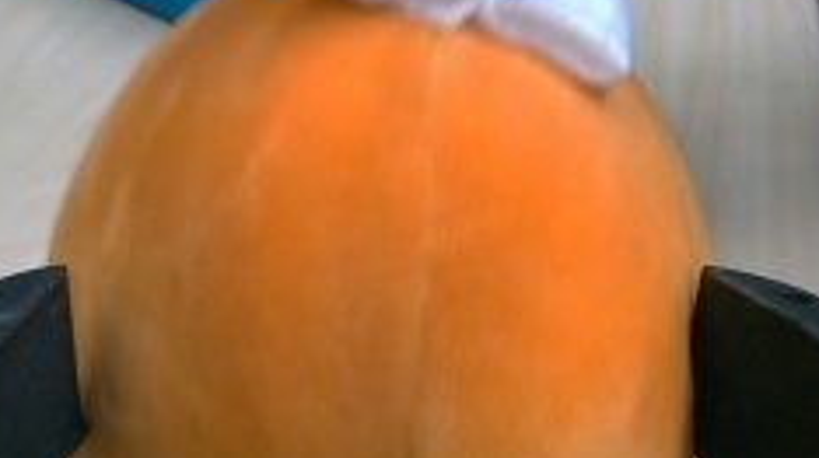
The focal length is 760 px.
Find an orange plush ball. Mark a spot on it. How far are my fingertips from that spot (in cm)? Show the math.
Where the fingertips would meet: pixel (376, 305), depth ~ 11.4 cm
Orange plush ball: pixel (379, 246), depth ~ 7.3 cm
Forward = object depth - fingertip depth = 7.3 - 11.4 = -4.1 cm
Right of the fingertips ~ -0.3 cm
Down from the fingertips ~ -0.8 cm
Total distance = sqrt(forward**2 + right**2 + down**2) = sqrt((-4.1)**2 + (-0.3)**2 + (-0.8)**2) = 4.2 cm
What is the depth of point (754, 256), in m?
0.239
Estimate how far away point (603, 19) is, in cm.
10.0
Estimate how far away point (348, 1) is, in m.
0.086
